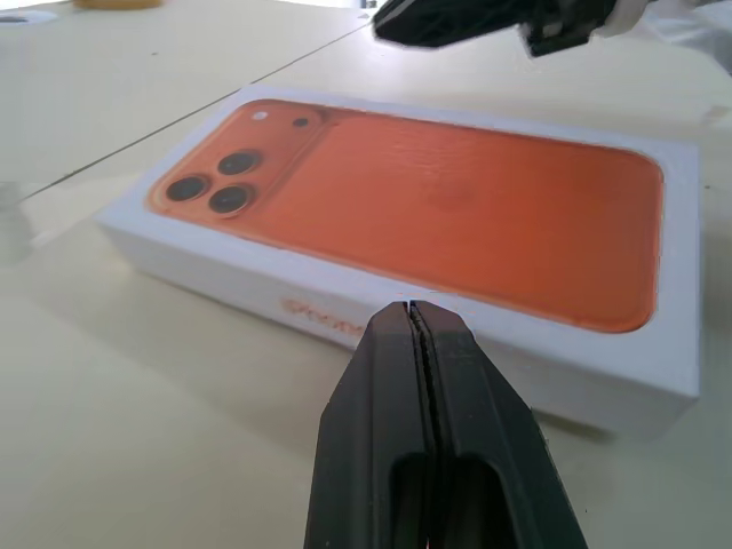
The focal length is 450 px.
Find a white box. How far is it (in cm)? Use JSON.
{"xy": [629, 382], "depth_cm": 10.0}
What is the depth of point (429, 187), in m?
0.154
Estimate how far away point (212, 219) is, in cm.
15.3
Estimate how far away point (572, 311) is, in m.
0.112
